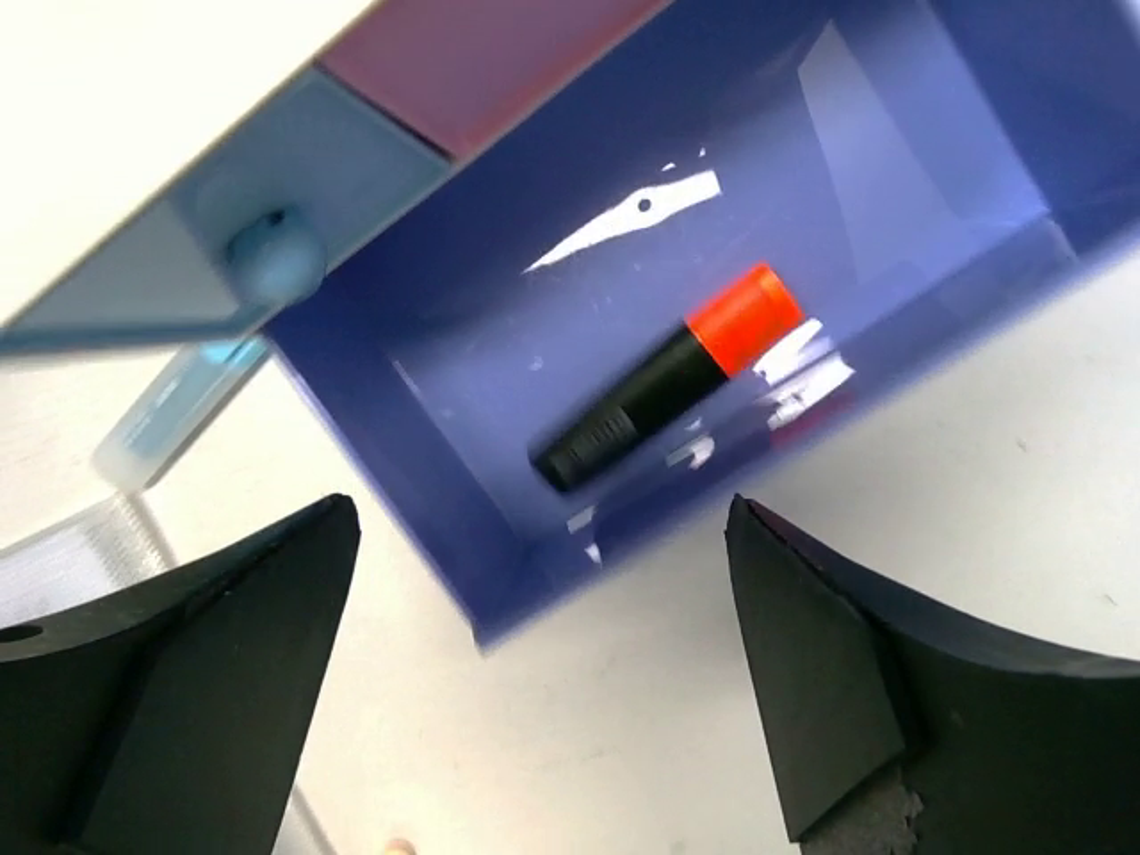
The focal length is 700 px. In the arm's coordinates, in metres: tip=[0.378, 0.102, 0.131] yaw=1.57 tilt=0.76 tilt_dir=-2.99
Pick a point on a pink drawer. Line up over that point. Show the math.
Pink drawer: at (460, 70)
Where the gripper would land: (593, 448)
Error right in the image: about -0.014 m
Error up in the image: about 0.089 m
Image right, in the arm's axes = (cos(yaw), sin(yaw)) = (cos(1.57), sin(1.57)) = (0.001, 1.000)
Image up, in the arm's axes = (-sin(yaw), cos(yaw)) = (-1.000, 0.001)
Move = error right * image right + error up * image up = -0.014 * (0.001, 1.000) + 0.089 * (-1.000, 0.001) = (-0.089, -0.014) m
Target = tip + move = (0.378, 0.102) + (-0.089, -0.014) = (0.289, 0.088) m
Distance to move = sqrt((-0.089)^2 + (-0.014)^2) = 0.090 m
Lined up before moving (within 0.02 m)? 0.090 >= 0.02, so no
